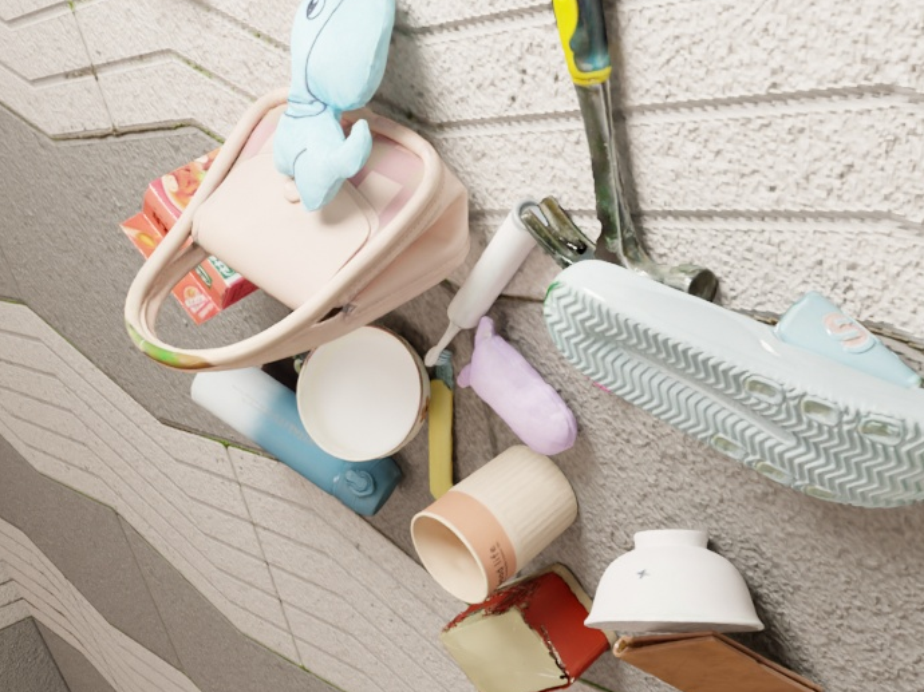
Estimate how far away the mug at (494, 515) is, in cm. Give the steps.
Opposite edges: (429, 573), (562, 471)
Actual size: about 13.2 cm
Apparent size = sqrt((562 - 429)^2 + (573 - 471)^2) = 168 px
Focal length: about 1230 px
Distance from the camera = focal length * actual size / apparent size = 1230 * 13.2 / 168 = 96.6 cm
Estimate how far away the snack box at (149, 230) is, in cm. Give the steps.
Opposite edges: (162, 174), (230, 305)
Actual size: about 12.3 cm
Apparent size = sqrt((230 - 162)^2 + (305 - 174)^2) = 148 px
Distance from the camera = focal length * actual size / apparent size = 1230 * 12.3 / 148 = 102.2 cm
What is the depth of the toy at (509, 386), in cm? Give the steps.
Opposite edges: (474, 334), (573, 445)
Actual size: about 10.9 cm
Apparent size = sqrt((573 - 474)^2 + (445 - 334)^2) = 149 px
Distance from the camera = focal length * actual size / apparent size = 1230 * 10.9 / 149 = 90.0 cm
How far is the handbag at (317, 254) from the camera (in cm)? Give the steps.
Opposite edges: (152, 252), (469, 252)
Actual size: about 22.1 cm
Apparent size = 469 - 152 = 317 px
Distance from the camera = focal length * actual size / apparent size = 1230 * 22.1 / 317 = 85.8 cm
